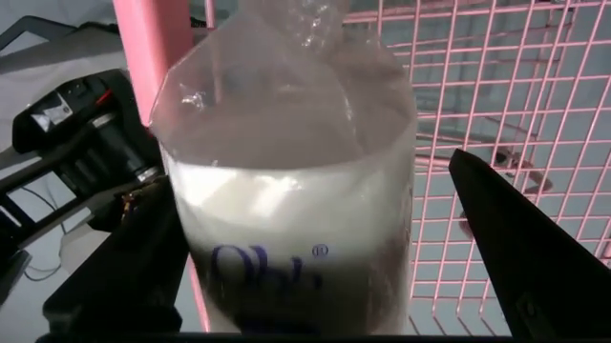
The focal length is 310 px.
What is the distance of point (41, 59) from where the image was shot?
586 millimetres

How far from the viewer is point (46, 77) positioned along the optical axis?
0.594 metres

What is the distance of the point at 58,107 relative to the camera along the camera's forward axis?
2.164ft

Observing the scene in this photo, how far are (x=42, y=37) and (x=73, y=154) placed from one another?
22.4 centimetres

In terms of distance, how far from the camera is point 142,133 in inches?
26.01

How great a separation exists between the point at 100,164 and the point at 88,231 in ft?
0.614

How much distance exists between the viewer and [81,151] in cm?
64.8

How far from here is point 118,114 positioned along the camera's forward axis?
2.137 ft

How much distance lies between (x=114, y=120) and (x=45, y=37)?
0.181 meters

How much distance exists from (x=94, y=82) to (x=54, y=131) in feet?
0.543

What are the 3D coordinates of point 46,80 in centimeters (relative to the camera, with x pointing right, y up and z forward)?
(-47.7, 17.7, 59.6)

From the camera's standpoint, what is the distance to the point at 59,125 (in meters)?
0.680

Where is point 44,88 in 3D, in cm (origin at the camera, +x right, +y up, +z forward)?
(-48.6, 16.4, 60.3)

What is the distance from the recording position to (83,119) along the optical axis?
2.183 ft

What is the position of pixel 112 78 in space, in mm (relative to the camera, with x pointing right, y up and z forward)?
(-358, 182, 601)

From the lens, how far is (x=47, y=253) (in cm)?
100.0
